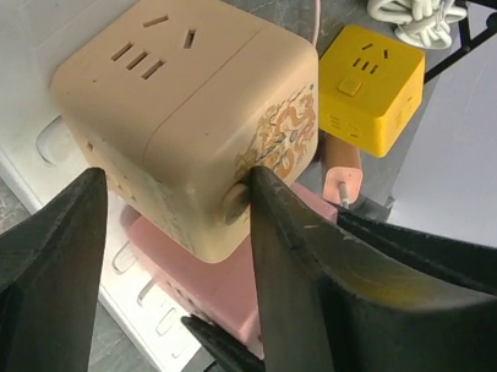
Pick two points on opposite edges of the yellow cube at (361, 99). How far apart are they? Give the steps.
Physical size ~ 7.7 cm
Opposite edges: (342, 140), (390, 38)
Size in pixels = sqrt((390 - 342)**2 + (140 - 38)**2) = 113 px
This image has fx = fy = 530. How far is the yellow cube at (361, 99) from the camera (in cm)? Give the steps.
Depth = focal length * physical size / size in pixels = 530 * 7.7 / 113 = 36.1 cm
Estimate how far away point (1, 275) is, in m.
0.076
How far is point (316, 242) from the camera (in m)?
0.091
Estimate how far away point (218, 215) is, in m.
0.140
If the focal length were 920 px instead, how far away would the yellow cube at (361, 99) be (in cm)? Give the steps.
Depth = focal length * physical size / size in pixels = 920 * 7.7 / 113 = 62.7 cm
